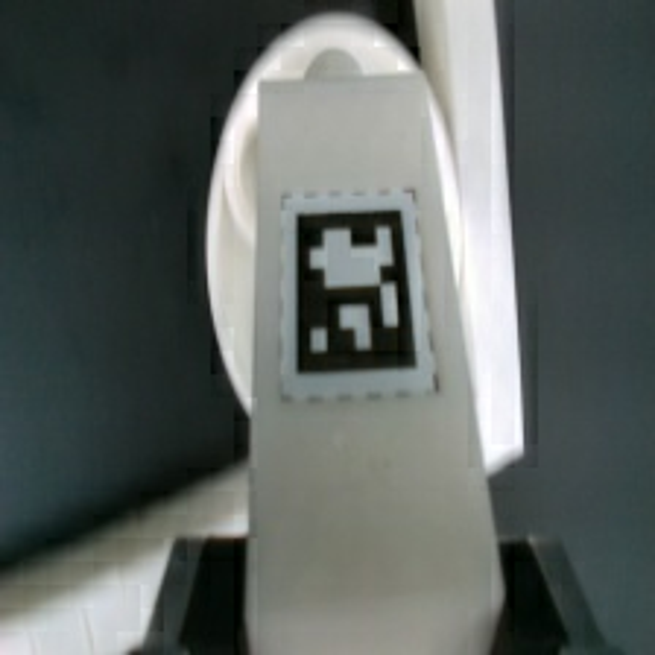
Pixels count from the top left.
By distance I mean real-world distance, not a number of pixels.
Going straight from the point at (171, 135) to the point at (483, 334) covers 5.5 inches.
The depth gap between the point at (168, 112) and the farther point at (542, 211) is 1.5 inches.
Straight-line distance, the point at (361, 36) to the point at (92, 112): 4.3 inches.
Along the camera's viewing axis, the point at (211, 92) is 7.6 inches out.
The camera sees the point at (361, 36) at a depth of 7.2 inches.
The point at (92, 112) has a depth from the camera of 7.3 inches.
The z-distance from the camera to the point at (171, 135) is 7.5 inches.
